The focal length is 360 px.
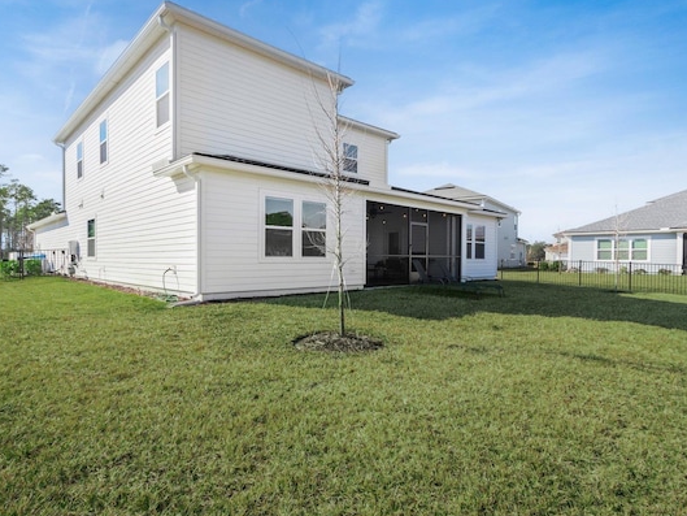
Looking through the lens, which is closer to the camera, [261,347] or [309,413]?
[309,413]

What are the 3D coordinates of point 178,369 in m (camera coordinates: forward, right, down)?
(3.81, -1.78, 1.20)

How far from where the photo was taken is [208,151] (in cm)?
899

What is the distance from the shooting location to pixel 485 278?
17.1 metres

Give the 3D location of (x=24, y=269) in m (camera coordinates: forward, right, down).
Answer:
(15.41, -14.18, 0.52)

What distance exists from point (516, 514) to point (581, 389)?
226 cm

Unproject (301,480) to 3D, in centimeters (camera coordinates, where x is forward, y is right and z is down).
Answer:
(208, -25, 129)

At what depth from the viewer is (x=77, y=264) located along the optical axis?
14.5m

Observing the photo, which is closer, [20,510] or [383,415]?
[20,510]

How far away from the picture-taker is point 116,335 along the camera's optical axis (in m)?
5.08

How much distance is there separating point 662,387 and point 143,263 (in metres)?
10.8

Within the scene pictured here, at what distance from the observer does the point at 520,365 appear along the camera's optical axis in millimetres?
4290

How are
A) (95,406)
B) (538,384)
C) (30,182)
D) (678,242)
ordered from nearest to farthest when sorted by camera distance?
(95,406), (538,384), (678,242), (30,182)

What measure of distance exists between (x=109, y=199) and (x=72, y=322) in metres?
7.64

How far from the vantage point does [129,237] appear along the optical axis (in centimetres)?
1062

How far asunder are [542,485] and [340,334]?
327cm

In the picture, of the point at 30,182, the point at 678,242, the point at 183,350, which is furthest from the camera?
the point at 30,182

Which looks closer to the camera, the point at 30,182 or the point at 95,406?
the point at 95,406

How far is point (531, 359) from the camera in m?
4.56

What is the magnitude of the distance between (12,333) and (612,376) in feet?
26.0

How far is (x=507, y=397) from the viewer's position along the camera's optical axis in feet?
11.1

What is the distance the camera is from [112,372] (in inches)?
145

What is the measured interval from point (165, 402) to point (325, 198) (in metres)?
7.38
